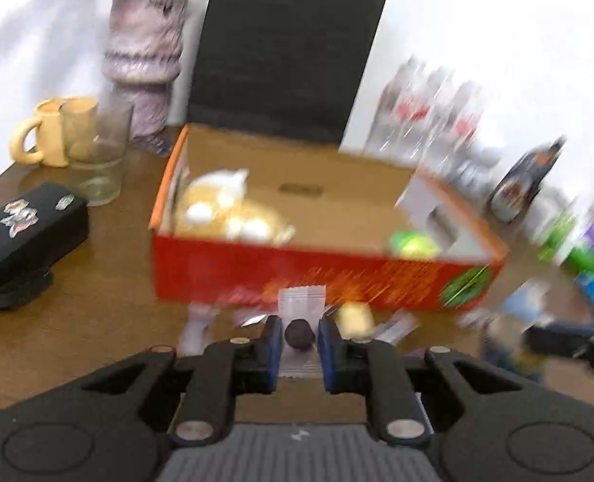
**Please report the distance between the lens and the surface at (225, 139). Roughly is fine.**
Roughly 43 centimeters from the viewpoint.

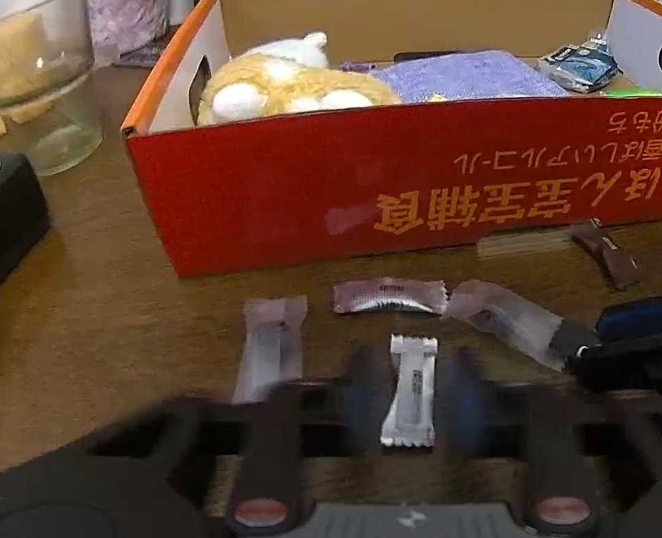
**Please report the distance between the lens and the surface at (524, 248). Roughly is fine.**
Roughly 21 centimeters from the viewpoint.

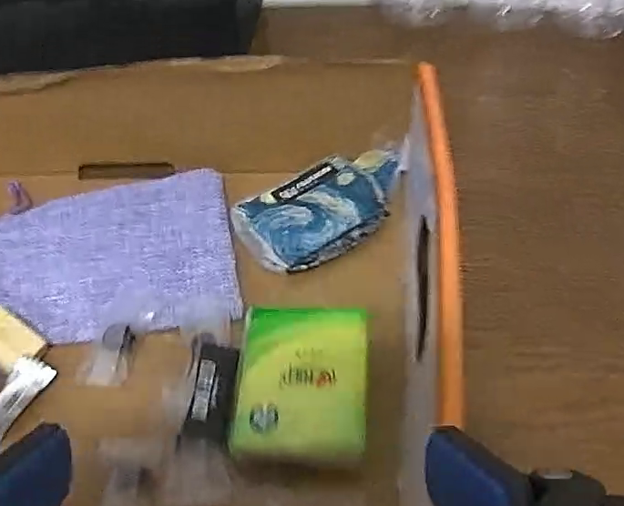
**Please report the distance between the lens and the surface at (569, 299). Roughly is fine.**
Roughly 30 centimeters from the viewpoint.

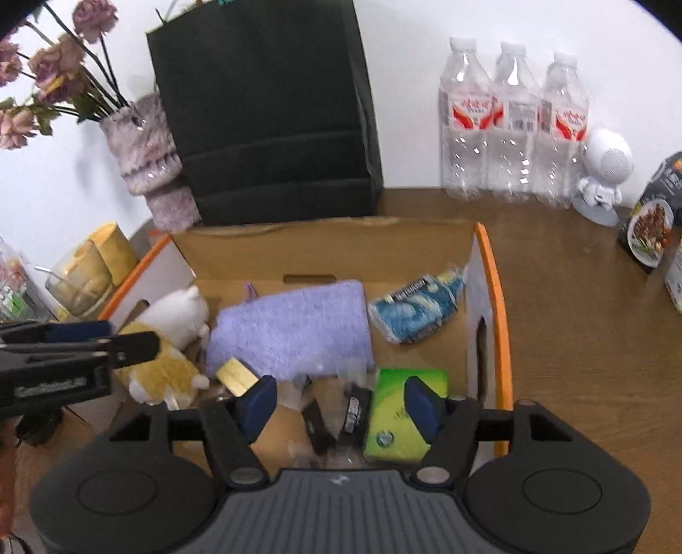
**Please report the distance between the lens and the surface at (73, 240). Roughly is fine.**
Roughly 72 centimeters from the viewpoint.

